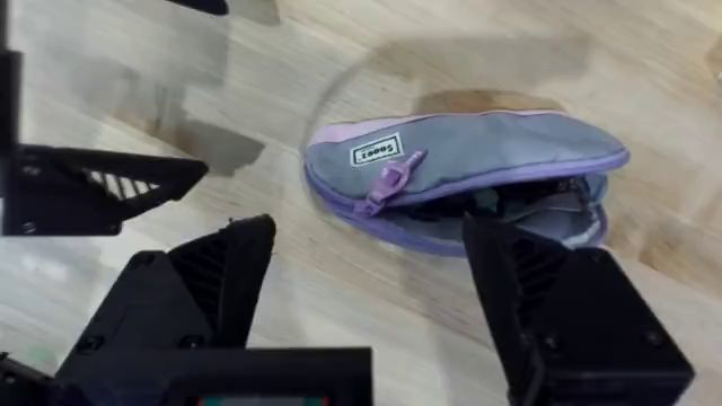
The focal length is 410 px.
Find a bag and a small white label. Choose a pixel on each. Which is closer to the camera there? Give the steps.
Bag: at (410, 173), depth ≈ 27.0 cm
Small white label: at (385, 148), depth ≈ 29.8 cm
Compare the depths: 27.0 < 29.8
Closer: bag
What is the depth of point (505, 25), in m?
0.32
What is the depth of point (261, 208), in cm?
37.2
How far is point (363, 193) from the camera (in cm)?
27.9
